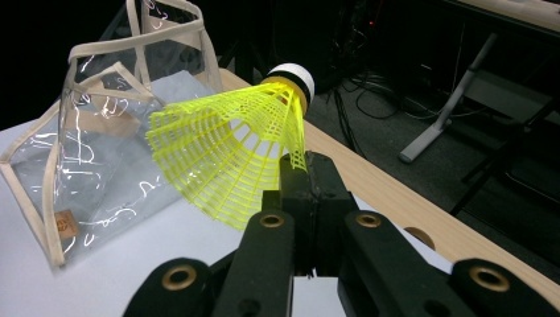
the depth at the bag at (99, 141), in cm? Number only. 36.5
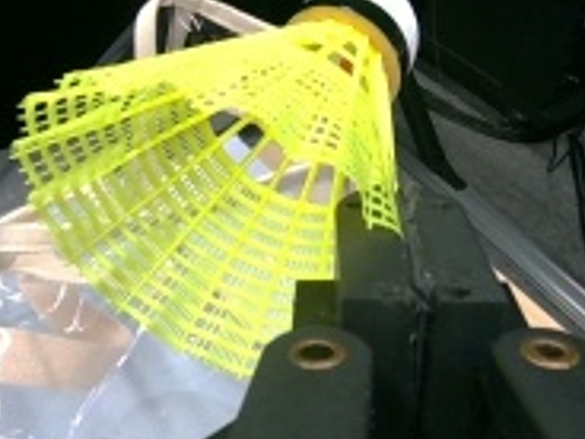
the depth at the surface at (570, 380), in cm? Number only. 6.6
